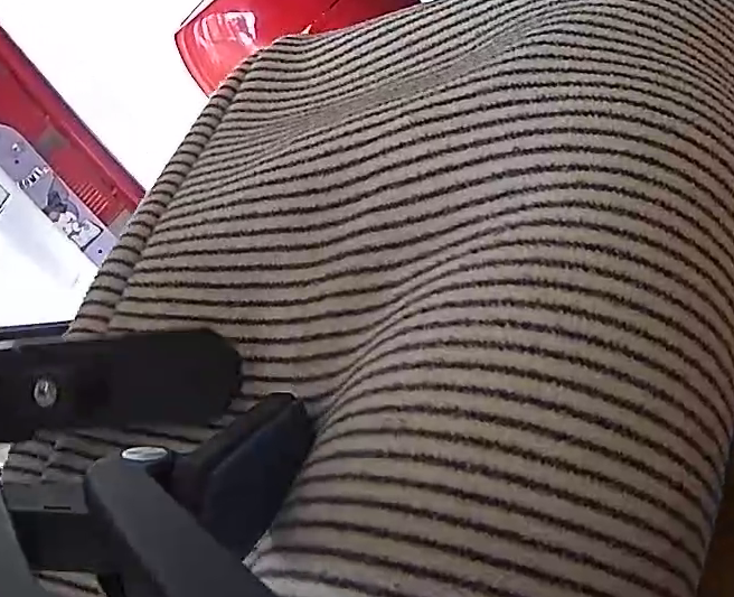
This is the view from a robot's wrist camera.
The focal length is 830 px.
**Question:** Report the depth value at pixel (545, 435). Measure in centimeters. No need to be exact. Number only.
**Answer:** 11

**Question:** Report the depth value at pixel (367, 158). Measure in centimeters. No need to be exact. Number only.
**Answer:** 16

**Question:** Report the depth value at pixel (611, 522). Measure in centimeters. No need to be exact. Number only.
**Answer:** 10

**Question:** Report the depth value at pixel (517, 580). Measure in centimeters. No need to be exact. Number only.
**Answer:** 10

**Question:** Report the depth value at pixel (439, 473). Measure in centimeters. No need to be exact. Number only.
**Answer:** 11

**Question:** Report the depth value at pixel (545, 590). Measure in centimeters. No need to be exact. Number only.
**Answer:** 10

